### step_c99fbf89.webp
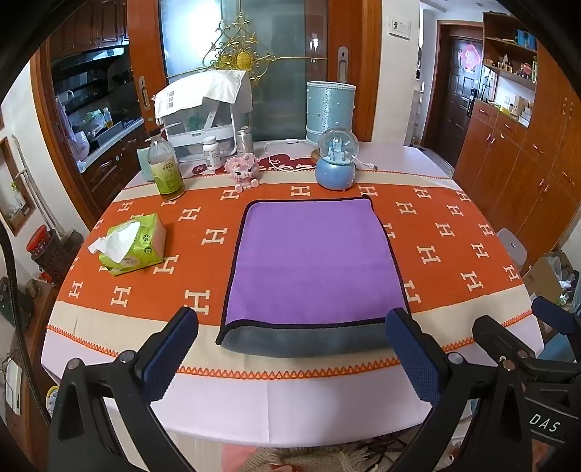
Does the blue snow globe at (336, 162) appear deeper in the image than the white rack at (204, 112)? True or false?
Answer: False.
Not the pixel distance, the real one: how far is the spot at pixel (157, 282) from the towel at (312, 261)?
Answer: 28.7 cm.
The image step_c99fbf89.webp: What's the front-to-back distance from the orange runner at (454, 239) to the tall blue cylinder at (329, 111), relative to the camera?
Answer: 8.2 cm.
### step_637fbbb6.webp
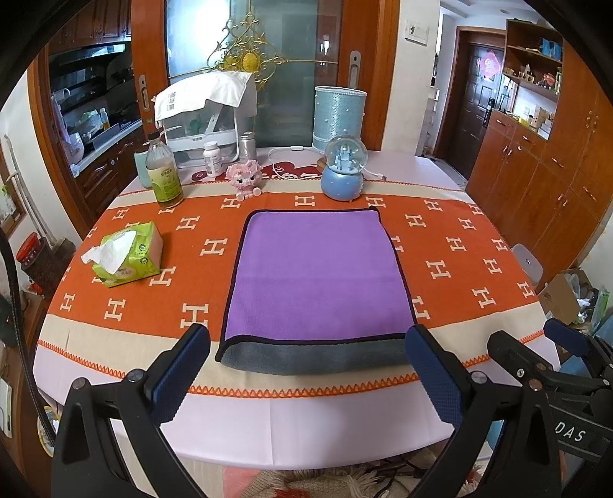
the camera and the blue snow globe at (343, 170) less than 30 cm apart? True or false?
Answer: False.
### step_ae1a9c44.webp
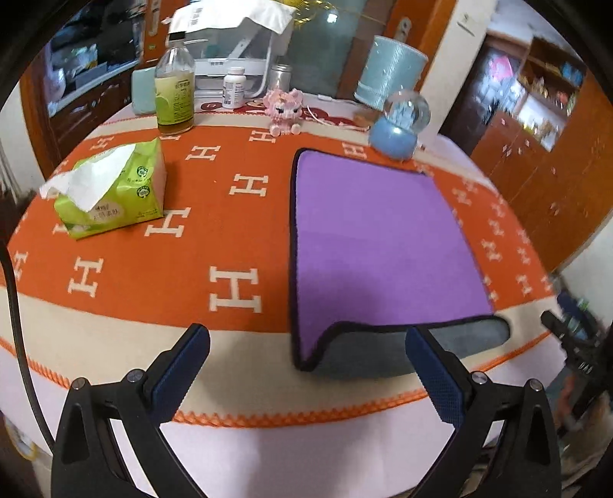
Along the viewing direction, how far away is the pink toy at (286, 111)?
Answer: 35.6 cm.
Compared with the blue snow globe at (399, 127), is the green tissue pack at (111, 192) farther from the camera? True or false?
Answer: False.
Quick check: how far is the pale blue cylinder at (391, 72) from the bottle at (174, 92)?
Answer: 43.9 cm.
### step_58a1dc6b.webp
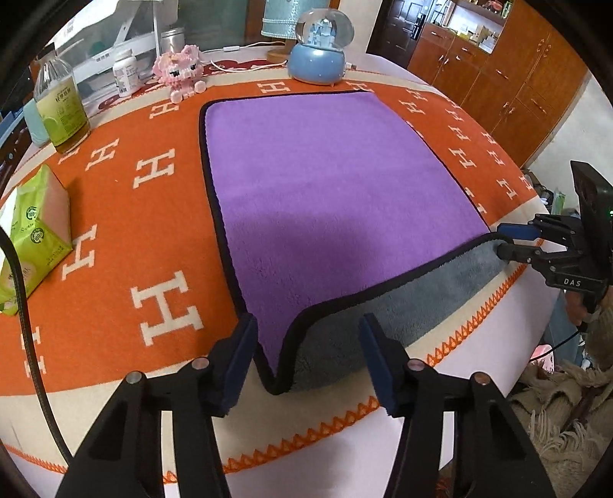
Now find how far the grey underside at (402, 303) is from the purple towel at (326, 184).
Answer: 12.0 cm.
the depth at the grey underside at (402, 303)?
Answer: 15.8 cm.
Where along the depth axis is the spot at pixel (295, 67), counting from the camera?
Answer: 30.2 cm.
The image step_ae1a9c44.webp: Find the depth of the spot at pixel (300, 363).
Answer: 16.8 cm.
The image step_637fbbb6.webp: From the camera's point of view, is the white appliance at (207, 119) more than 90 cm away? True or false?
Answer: False.
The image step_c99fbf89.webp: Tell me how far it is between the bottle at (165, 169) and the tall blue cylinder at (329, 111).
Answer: 44.0 cm.
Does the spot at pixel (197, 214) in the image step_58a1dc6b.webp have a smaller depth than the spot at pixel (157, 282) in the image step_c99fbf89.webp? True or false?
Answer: True.
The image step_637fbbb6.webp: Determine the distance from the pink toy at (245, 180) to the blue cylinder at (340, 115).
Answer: 28.2 cm.
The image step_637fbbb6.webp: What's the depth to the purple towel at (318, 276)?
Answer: 38.6 cm.
